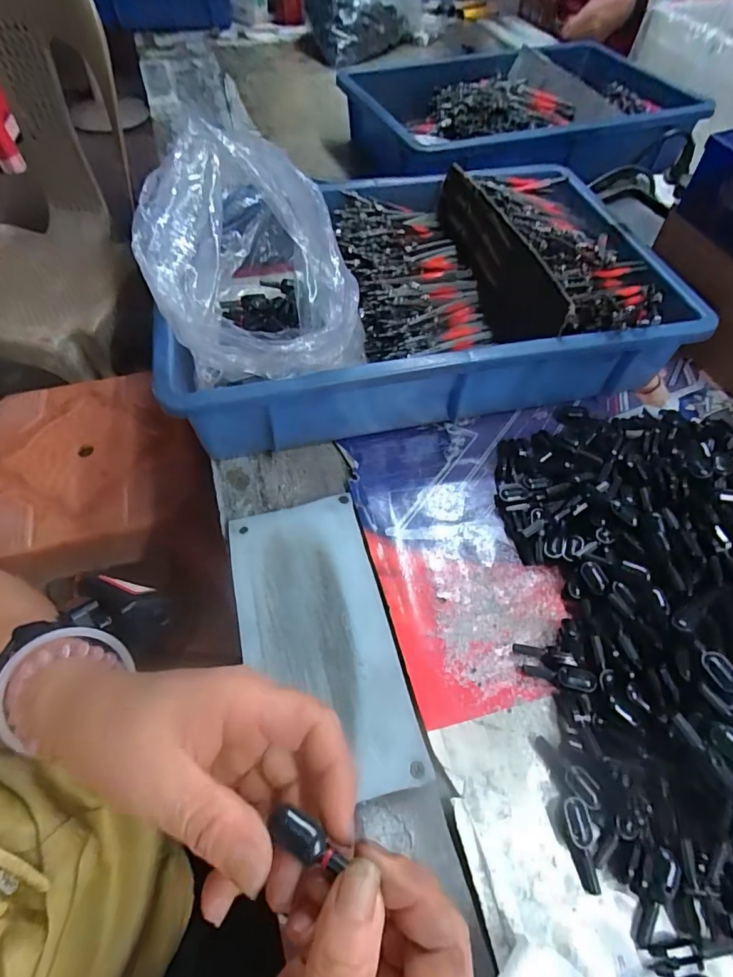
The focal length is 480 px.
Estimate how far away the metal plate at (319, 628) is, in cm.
31.1
